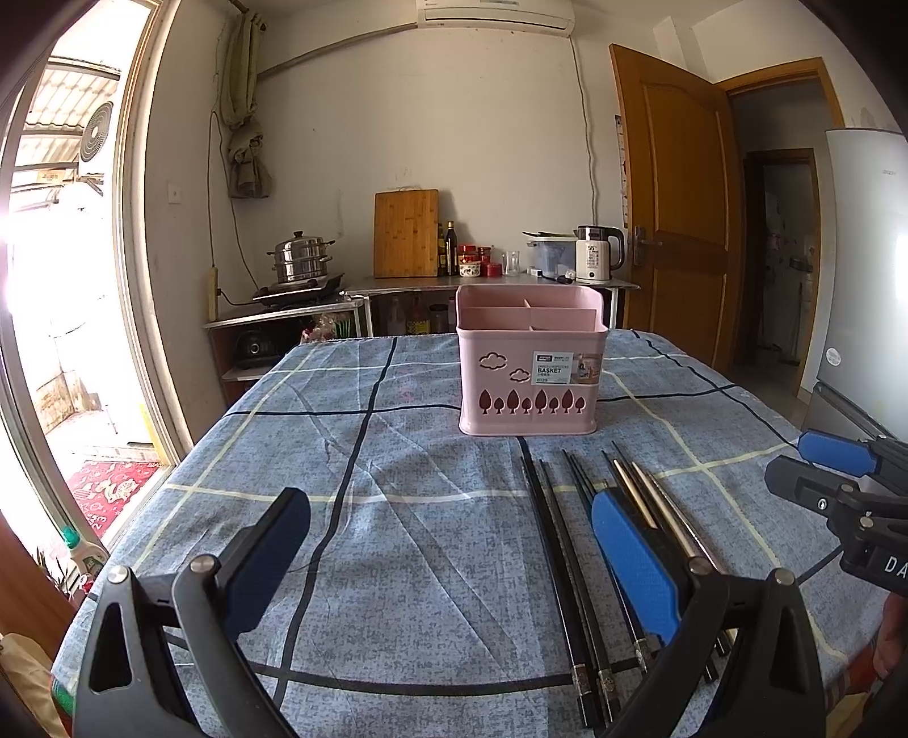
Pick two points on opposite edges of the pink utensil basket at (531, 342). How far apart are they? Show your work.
Real size ≈ 13.8 cm
Edge pixels: (461, 360), (602, 358)
Apparent size = √((602 - 461)² + (360 - 358)²) = 141 px
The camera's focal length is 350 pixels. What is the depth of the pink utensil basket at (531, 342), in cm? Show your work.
Depth = focal length × real size / apparent size = 350 × 13.8 / 141 = 34.3 cm
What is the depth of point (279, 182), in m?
1.422
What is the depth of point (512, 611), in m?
0.173
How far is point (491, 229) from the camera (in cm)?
159.3
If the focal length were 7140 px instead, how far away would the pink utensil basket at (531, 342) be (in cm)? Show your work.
Depth = focal length × real size / apparent size = 7140 × 13.8 / 141 = 698.8 cm
